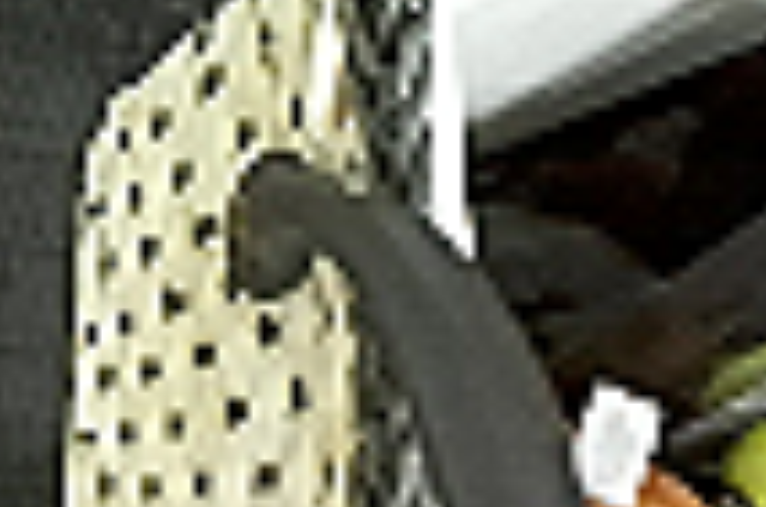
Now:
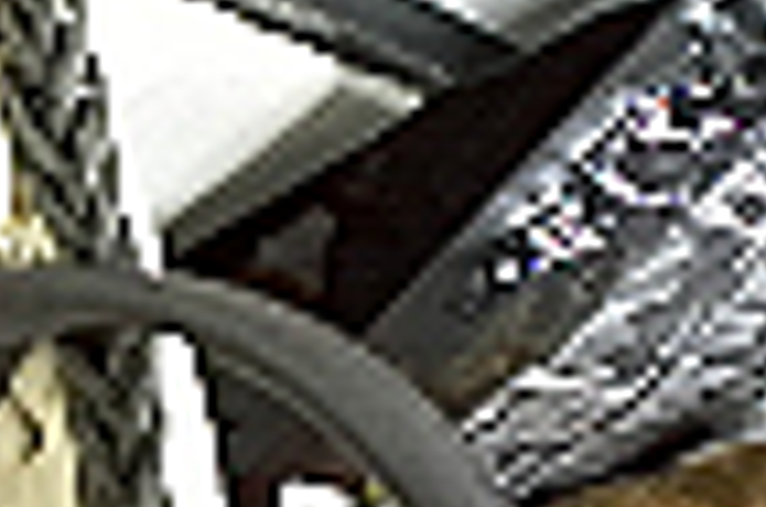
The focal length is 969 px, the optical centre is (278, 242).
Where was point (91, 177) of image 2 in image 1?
moved
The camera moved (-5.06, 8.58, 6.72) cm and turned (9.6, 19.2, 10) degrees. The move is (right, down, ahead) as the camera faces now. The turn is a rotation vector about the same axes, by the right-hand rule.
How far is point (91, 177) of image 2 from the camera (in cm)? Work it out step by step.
Same point in image 1: it moved, so can't triangulate
Estimated depth ≈ 15.7 cm
